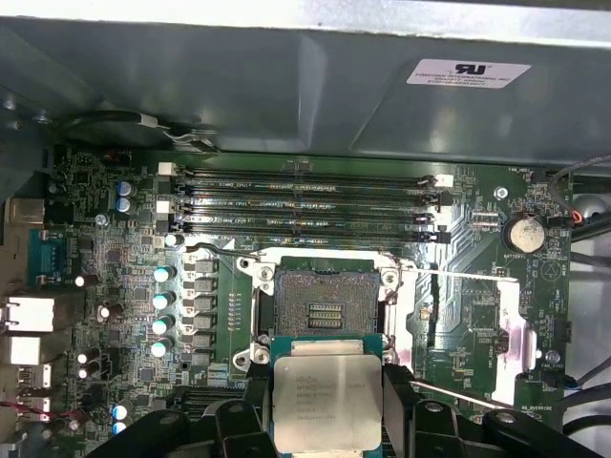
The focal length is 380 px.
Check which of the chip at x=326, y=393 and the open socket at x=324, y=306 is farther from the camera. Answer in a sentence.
Between the chip at x=326, y=393 and the open socket at x=324, y=306, the object deeper in the scene is the open socket.
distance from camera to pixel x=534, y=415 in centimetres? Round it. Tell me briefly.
The camera depth at pixel x=534, y=415 is 22 cm.
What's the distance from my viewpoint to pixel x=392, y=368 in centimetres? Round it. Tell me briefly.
From the lens, pixel x=392, y=368 is about 15 cm away.
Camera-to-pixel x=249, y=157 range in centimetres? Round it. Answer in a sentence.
In this image, the depth of pixel x=249, y=157 is roughly 22 cm.
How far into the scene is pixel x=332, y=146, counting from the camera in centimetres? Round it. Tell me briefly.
From the lens, pixel x=332, y=146 is about 20 cm away.
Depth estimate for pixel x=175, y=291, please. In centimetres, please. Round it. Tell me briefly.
The depth of pixel x=175, y=291 is 22 cm.
